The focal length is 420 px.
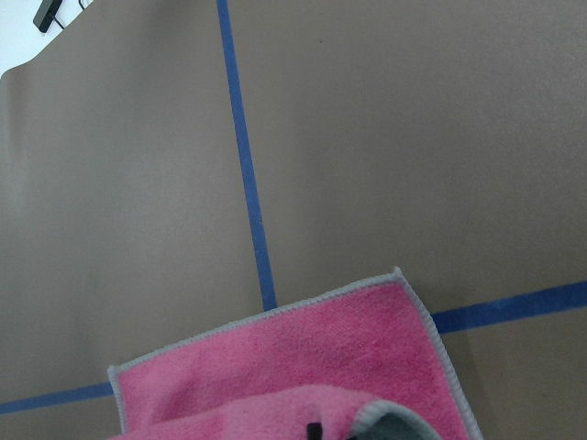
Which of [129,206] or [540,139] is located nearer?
[540,139]

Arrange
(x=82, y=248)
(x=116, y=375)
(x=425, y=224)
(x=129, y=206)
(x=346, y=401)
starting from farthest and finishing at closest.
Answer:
1. (x=82, y=248)
2. (x=129, y=206)
3. (x=116, y=375)
4. (x=425, y=224)
5. (x=346, y=401)

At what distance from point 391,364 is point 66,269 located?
31.9 centimetres

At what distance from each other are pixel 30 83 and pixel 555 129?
0.557 metres

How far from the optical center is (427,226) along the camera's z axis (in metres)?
0.218

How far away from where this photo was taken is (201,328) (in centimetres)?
29.1

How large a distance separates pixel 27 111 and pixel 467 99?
1.649 ft

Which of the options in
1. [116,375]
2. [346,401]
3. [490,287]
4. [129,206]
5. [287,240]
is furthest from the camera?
[129,206]

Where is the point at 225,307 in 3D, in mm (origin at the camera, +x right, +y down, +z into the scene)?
(-46, 59, 282)

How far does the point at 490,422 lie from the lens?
0.613 feet

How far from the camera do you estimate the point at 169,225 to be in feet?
1.075

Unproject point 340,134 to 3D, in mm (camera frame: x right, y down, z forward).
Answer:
(29, -51, 258)

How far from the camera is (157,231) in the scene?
0.334 m

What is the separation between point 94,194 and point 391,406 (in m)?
0.332

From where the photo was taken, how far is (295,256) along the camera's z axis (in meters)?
0.260

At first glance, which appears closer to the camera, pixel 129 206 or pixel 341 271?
pixel 341 271

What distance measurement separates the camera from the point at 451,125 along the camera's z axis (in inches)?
8.73

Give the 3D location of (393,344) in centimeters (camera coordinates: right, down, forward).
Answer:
(5.1, 6.4, 21.5)

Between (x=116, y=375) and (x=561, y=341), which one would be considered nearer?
(x=561, y=341)

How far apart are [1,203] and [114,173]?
216 millimetres

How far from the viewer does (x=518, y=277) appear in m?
0.191

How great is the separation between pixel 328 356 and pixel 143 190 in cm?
21.4

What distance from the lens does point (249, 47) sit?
0.316 m
